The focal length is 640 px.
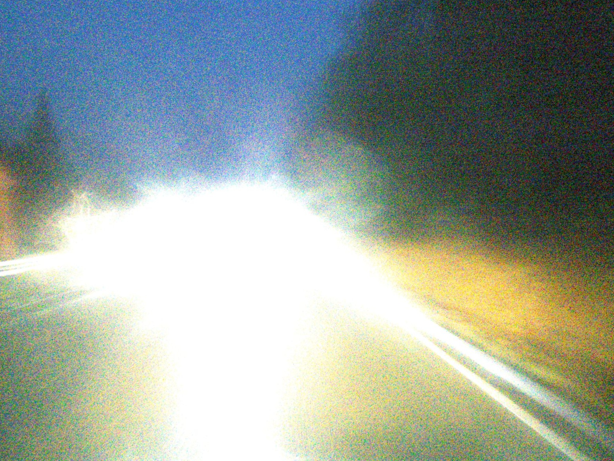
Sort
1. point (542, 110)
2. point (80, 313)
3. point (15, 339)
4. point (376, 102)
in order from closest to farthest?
point (15, 339) < point (80, 313) < point (542, 110) < point (376, 102)

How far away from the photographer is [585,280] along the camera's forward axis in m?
9.57

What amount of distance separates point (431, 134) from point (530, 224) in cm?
1146

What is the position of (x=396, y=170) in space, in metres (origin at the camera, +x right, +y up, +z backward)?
(5.22, 3.31, -36.93)

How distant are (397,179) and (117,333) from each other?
89.3 feet

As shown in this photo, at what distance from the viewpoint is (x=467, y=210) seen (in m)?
22.7

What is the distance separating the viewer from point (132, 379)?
6.49 metres

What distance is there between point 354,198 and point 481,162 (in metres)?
30.9

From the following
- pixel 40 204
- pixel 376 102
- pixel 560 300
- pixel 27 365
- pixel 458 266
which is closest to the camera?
pixel 27 365

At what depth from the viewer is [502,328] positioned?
940 cm

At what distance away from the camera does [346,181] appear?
55764 mm

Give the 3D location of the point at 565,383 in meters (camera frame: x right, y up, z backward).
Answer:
(2.41, -1.36, -5.94)

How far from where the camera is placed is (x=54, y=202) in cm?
5200

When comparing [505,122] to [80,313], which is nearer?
[80,313]

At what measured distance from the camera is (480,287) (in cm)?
1282

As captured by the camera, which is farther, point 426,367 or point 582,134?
point 582,134

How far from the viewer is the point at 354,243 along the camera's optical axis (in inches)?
1416

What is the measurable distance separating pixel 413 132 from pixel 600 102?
19771 mm

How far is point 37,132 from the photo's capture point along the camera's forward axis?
176 feet

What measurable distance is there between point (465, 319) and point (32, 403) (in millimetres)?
6770

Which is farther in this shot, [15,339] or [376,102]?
[376,102]

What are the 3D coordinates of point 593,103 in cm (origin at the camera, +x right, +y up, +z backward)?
(668, 282, -1484)

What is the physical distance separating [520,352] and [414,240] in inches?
637
